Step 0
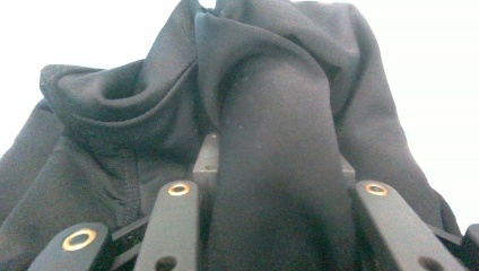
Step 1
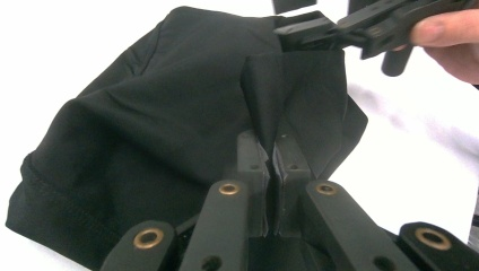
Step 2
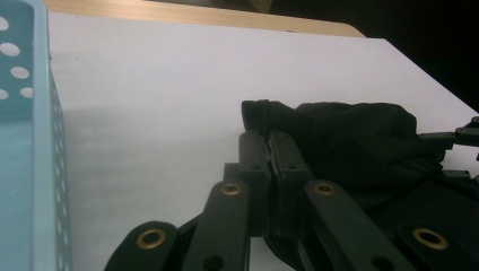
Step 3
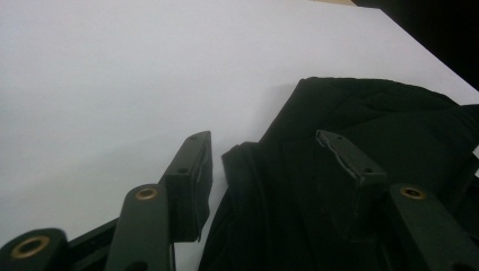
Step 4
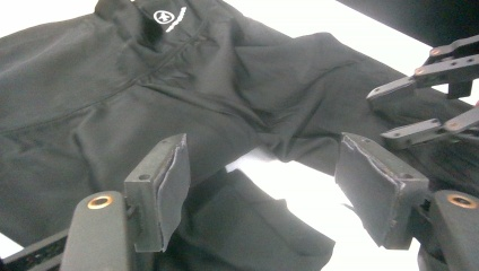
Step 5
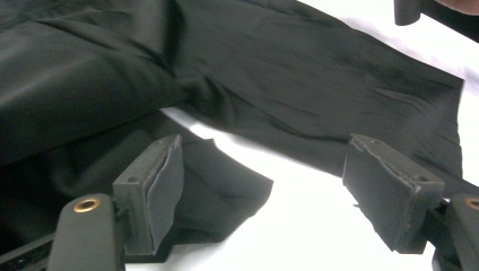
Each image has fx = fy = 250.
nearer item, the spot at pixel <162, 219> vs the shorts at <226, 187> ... The spot at pixel <162, 219>
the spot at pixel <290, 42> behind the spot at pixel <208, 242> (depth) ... 11.8 centimetres
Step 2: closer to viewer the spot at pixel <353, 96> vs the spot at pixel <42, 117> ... The spot at pixel <42, 117>
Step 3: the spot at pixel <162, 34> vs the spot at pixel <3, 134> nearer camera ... The spot at pixel <3, 134>
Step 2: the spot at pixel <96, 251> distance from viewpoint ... 14.1 centimetres
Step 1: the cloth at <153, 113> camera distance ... 15.6 centimetres
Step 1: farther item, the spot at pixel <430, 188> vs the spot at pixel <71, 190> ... The spot at pixel <430, 188>
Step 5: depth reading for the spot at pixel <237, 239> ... 13.5 centimetres
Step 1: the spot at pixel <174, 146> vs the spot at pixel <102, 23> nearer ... The spot at pixel <174, 146>
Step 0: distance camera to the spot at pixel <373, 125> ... 11.4 centimetres
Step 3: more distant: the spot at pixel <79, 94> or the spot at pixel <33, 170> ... The spot at pixel <79, 94>
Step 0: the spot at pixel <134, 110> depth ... 10.8 centimetres
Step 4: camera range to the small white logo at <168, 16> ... 31.5 centimetres
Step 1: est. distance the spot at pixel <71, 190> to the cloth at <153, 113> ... 6.2 centimetres
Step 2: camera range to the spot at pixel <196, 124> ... 22.4 centimetres
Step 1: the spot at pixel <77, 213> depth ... 11.4 centimetres
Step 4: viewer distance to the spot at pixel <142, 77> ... 24.1 centimetres
